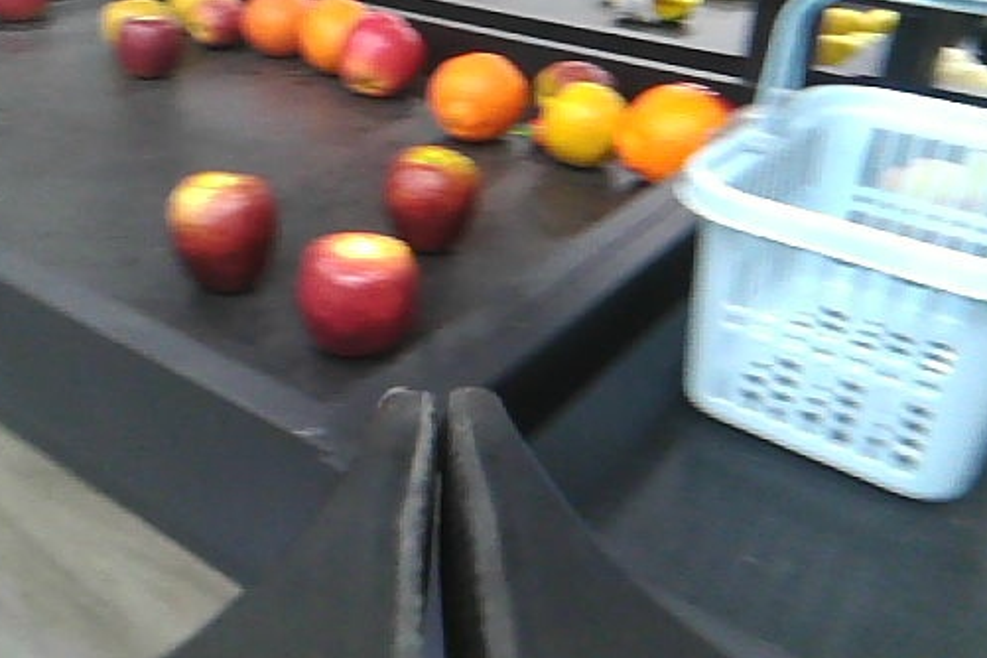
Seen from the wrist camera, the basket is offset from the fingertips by 22.4cm right.
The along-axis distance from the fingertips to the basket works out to 33.7cm.
